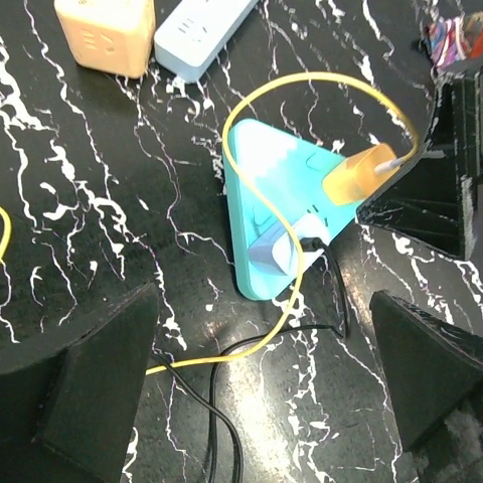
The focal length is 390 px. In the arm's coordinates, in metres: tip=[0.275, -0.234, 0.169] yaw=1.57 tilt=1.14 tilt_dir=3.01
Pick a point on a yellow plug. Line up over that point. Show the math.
Yellow plug: pixel (354, 180)
Where the gripper would land: (208, 321)
Gap right in the image ~ 0.093 m
Gap up in the image ~ 0.101 m
Image right, in the arm's axes = (cos(yaw), sin(yaw)) = (cos(1.57), sin(1.57)) = (0.001, 1.000)
Image up, in the arm's axes = (-sin(yaw), cos(yaw)) = (-1.000, 0.001)
Move = gap right * image right + gap up * image up = 0.093 * (0.001, 1.000) + 0.101 * (-1.000, 0.001) = (-0.101, 0.093) m
Target = tip + move = (0.275, -0.234) + (-0.101, 0.093) = (0.174, -0.141) m
Distance to move = sqrt((-0.101)**2 + 0.093**2) = 0.137 m
Already lined up (within 0.02 m)? 0.137 >= 0.02, so no
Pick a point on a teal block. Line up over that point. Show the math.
Teal block: pixel (285, 165)
Where the gripper would land: (208, 321)
Gap right in the image ~ 0.046 m
Gap up in the image ~ 0.116 m
Image right, in the arm's axes = (cos(yaw), sin(yaw)) = (cos(1.57), sin(1.57)) = (0.001, 1.000)
Image up, in the arm's axes = (-sin(yaw), cos(yaw)) = (-1.000, 0.001)
Move = gap right * image right + gap up * image up = 0.046 * (0.001, 1.000) + 0.116 * (-1.000, 0.001) = (-0.116, 0.046) m
Target = tip + move = (0.275, -0.234) + (-0.116, 0.046) = (0.159, -0.188) m
Distance to move = sqrt((-0.116)**2 + 0.046**2) = 0.125 m
Already lined up (within 0.02 m)? 0.125 >= 0.02, so no
